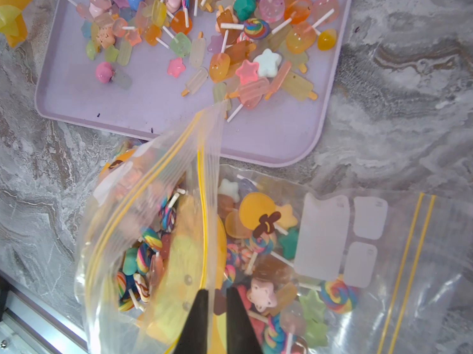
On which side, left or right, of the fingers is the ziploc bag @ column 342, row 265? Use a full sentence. To reach the ziploc bag @ column 342, row 265, the hand has to go right.
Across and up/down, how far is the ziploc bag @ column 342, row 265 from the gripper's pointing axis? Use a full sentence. In the end effector's frame, pointing the fingers straight at the ziploc bag @ column 342, row 265 calls for a shift of 8.2cm right and 2.1cm down.
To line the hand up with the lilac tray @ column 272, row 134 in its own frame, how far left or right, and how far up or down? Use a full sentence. In the gripper's frame, pointing the fingers straight at the lilac tray @ column 272, row 134 calls for a shift of 5.1cm right and 3.5cm up.
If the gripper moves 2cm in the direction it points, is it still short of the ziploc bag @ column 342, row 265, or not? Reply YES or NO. YES
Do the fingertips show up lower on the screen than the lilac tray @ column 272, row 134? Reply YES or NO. YES.
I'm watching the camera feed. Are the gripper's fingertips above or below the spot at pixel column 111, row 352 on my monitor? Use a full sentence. The gripper's fingertips appear above the spot at pixel column 111, row 352 in the camera image.
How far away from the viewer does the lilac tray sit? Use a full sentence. The lilac tray appears at a camera distance of 19.3cm.
